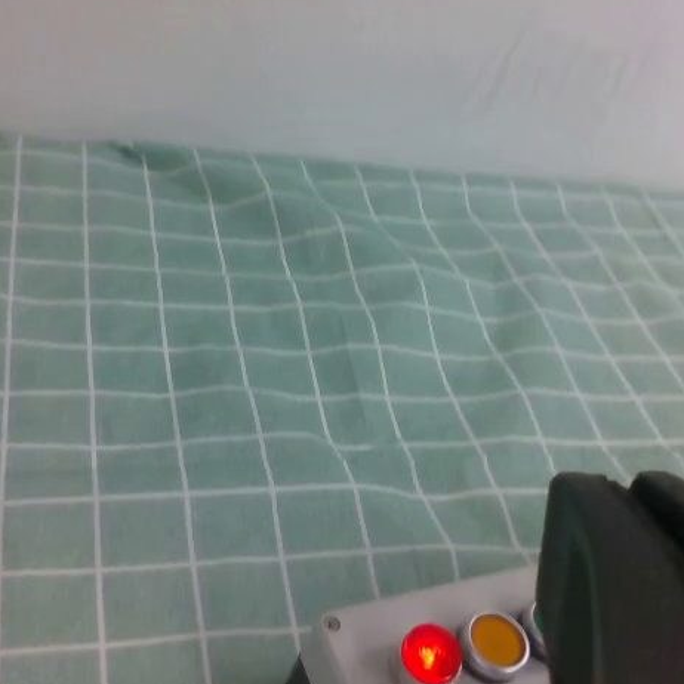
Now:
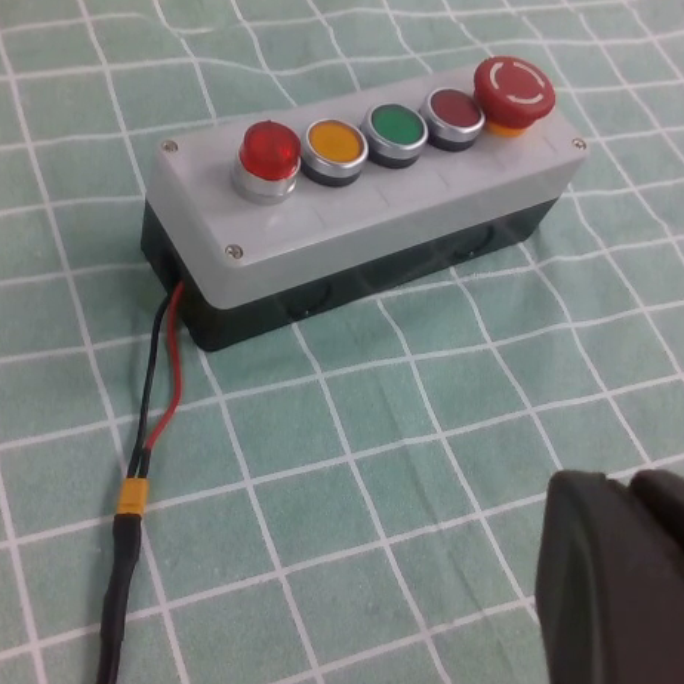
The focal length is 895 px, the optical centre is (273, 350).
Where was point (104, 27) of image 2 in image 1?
[275, 445]
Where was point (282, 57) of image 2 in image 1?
[436, 480]
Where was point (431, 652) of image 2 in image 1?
out of view
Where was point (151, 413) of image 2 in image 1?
out of view
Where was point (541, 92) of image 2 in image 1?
out of view
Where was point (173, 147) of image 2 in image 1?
[336, 624]
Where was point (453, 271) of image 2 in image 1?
out of view
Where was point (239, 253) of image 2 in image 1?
out of view
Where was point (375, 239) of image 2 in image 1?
out of view
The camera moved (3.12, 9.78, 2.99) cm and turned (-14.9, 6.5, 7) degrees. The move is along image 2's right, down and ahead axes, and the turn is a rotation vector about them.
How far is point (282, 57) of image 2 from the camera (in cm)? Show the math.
In image 1: (436, 480)
Lens distortion: small
Without the rotation = (436, 480) rotated by (14.9, -6.5, -7) degrees = (333, 232)
Parallax in y = 232 − 57 = 175 px
Pixels from centre = 232 − 350 = -118 px
Depth = (focal length × move down − pixels from centre × move ahead) ÷ parallax = (895 × 9.78 − (-118) × 2.99) ÷ 175 = (8753.1 − (-352.82)) ÷ 175 = 9105.92 ÷ 175 = 52.0 cm
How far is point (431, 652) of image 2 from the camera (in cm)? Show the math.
In image 1: out of view, so can't triangulate
Depth by eye ≈ 35.0 cm
